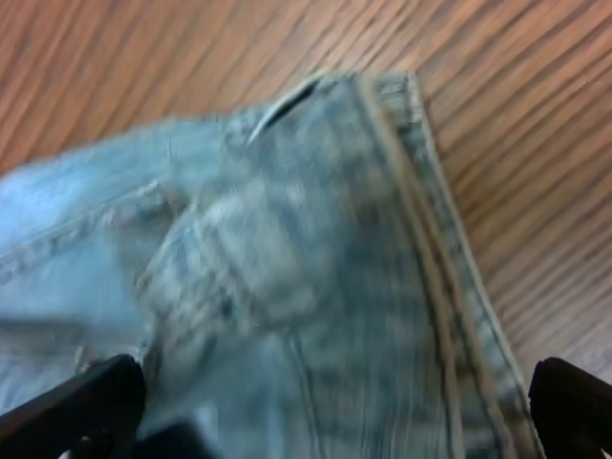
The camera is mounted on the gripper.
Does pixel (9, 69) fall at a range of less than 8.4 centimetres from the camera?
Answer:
No
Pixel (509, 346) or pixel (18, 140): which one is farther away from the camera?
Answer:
Pixel (18, 140) is deeper.
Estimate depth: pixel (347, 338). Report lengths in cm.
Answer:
Maybe 15.7 centimetres.
